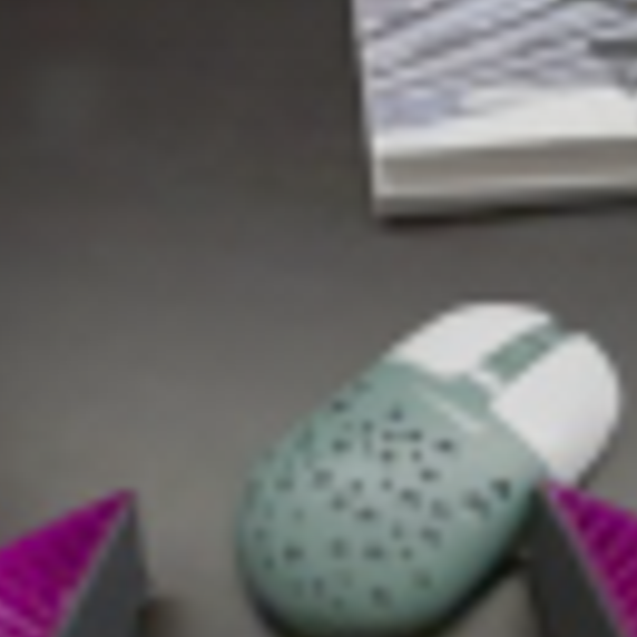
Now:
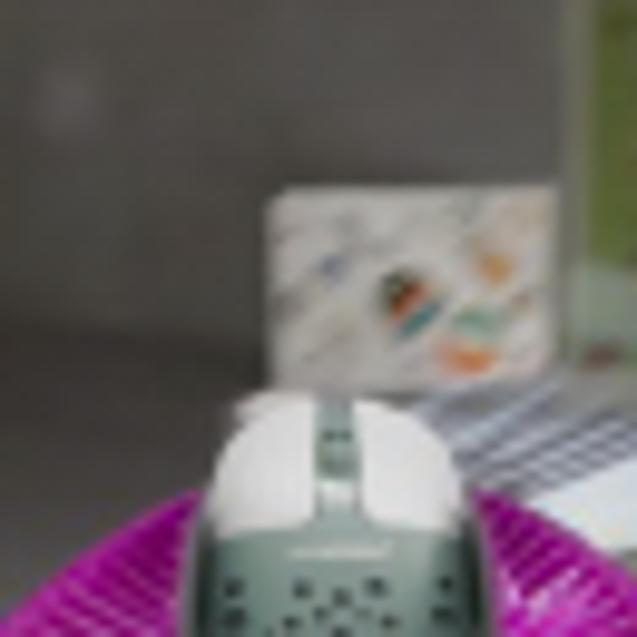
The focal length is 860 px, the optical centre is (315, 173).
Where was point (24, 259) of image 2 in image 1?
out of view
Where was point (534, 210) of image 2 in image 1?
out of view
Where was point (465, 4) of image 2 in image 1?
out of view
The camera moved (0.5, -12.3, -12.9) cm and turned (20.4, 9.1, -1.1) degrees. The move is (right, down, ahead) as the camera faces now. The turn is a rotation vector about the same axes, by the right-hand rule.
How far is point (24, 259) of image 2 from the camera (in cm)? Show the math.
In image 1: out of view, so can't triangulate
Estimated depth ≈ 74.7 cm
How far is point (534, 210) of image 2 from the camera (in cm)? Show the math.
In image 1: out of view, so can't triangulate
Estimated depth ≈ 64.4 cm
